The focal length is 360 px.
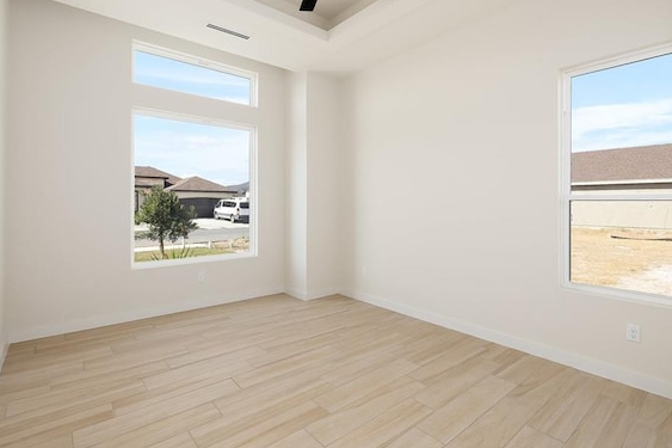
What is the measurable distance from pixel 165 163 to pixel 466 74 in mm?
3395

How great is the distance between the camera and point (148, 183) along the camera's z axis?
4127 mm

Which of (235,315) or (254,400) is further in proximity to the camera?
(235,315)

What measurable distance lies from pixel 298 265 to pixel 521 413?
3.21 meters

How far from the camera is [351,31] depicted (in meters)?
3.61

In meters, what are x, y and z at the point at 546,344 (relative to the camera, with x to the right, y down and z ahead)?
(1.72, 0.98, 2.92)

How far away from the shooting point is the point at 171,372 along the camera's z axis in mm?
2799

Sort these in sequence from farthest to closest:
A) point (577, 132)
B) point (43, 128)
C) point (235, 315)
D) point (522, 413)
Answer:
point (235, 315) → point (43, 128) → point (577, 132) → point (522, 413)

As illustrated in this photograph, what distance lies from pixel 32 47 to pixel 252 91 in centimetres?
219

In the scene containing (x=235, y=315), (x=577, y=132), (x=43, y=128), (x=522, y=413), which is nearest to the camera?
(x=522, y=413)

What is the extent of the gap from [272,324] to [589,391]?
276cm

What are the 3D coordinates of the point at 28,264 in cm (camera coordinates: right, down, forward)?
(-274, 36, 338)

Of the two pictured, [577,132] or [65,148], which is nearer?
[577,132]

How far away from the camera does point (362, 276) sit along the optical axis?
4.76 meters

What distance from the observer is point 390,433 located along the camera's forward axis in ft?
6.68

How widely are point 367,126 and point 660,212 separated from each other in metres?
3.09

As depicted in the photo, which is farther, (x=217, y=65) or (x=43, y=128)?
(x=217, y=65)

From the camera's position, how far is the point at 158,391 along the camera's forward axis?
99.3 inches

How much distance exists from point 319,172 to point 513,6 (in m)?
2.79

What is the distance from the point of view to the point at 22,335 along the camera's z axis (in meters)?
3.37

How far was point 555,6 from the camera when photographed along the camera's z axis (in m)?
2.78

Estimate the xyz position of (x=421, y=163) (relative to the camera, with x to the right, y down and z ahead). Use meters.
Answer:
(0.94, -0.67, 3.91)

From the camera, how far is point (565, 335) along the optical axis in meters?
2.81
